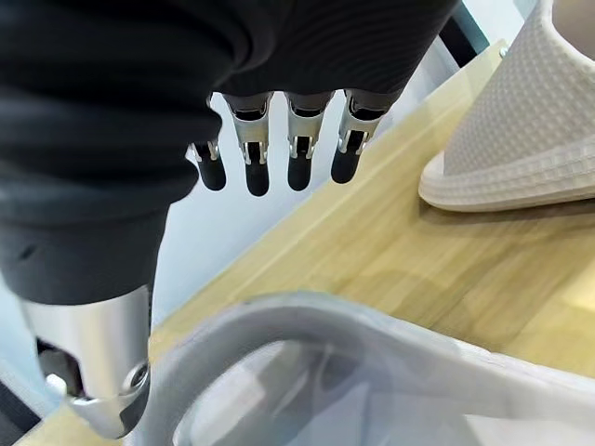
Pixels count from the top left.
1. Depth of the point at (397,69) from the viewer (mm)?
It's 76 millimeters away.
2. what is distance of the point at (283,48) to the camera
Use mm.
The camera is 63 millimeters from the point at (283,48).
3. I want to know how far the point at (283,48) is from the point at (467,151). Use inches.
Looks like 9.1 inches.
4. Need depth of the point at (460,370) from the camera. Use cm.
Depth: 13.5 centimeters.
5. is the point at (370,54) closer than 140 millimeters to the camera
Yes.
